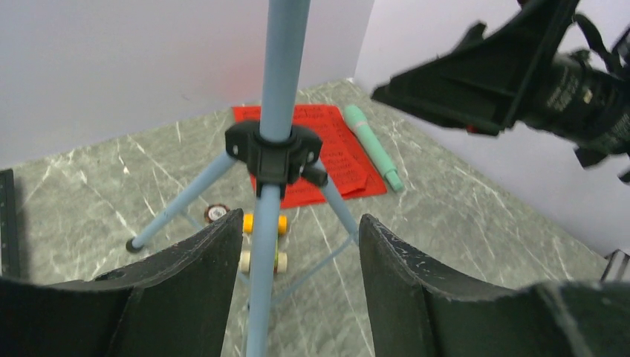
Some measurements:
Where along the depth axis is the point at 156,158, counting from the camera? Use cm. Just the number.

55.4

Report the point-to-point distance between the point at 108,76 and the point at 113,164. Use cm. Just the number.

14.1

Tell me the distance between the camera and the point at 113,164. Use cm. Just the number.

52.8

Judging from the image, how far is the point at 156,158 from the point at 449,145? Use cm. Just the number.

63.4

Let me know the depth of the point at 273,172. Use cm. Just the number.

18.6

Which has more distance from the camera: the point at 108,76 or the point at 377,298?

point at 108,76

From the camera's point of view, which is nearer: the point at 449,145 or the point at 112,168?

point at 112,168

